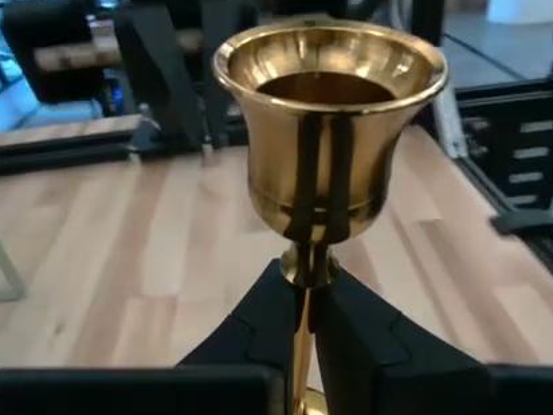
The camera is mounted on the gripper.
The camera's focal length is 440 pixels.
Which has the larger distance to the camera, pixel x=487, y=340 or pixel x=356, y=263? pixel x=356, y=263
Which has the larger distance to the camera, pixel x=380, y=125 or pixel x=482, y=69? pixel x=482, y=69
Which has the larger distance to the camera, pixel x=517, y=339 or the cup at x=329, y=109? pixel x=517, y=339
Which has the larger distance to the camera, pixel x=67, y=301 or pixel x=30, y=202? pixel x=30, y=202
